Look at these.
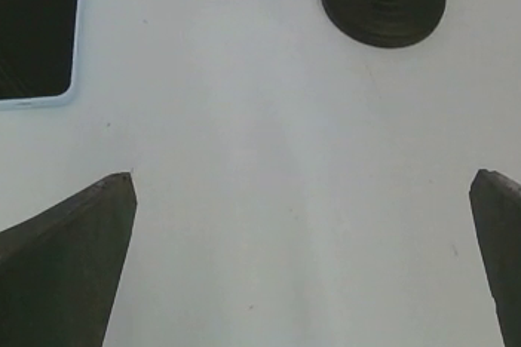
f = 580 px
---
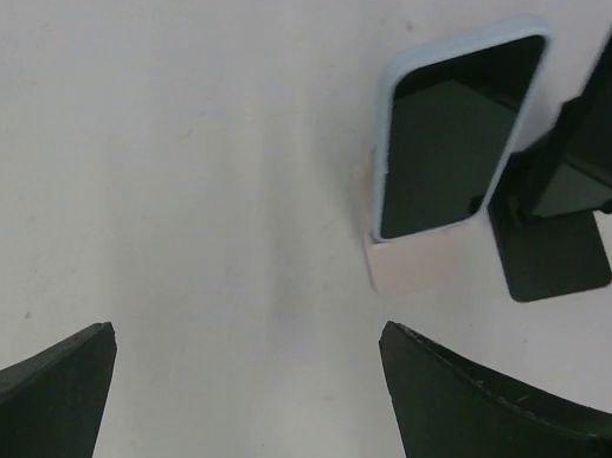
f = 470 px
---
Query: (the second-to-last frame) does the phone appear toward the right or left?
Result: left
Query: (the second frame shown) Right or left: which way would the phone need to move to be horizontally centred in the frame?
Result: left
